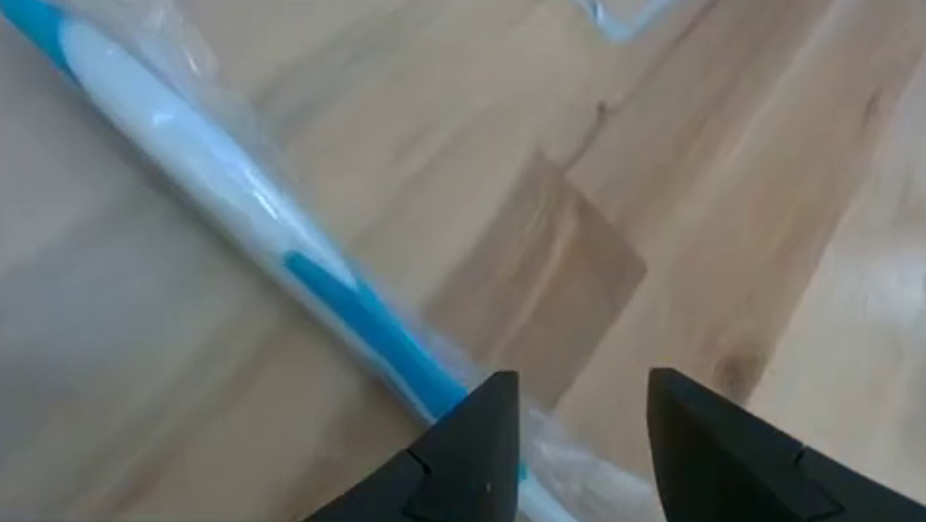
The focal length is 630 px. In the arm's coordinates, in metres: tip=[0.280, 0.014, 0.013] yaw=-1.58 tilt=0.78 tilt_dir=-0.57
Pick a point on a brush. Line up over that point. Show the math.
Brush: at (180, 137)
Going straight down, the gripper lands at: (520, 399)
Gap right in the picture ≈ -0.070 m
Gap up in the picture ≈ 0.041 m
Picture right, in the arm's axes = (cos(yaw), sin(yaw)) = (cos(-1.58), sin(-1.58)) = (-0.009, -1.000)
Picture up, in the arm's axes = (-sin(yaw), cos(yaw)) = (1.000, -0.009)
Move = gap right · picture right + gap up · picture up = -0.070 · (-0.009, -1.000) + 0.041 · (1.000, -0.009) = (0.042, 0.070) m
Goal = tip + move = (0.280, 0.014) + (0.042, 0.070) = (0.322, 0.084) m
Length of the move = √(0.042² + 0.070²) = 0.082 m
Lined up to begin with (within 0.02 m)? 0.082 ≥ 0.02, so no
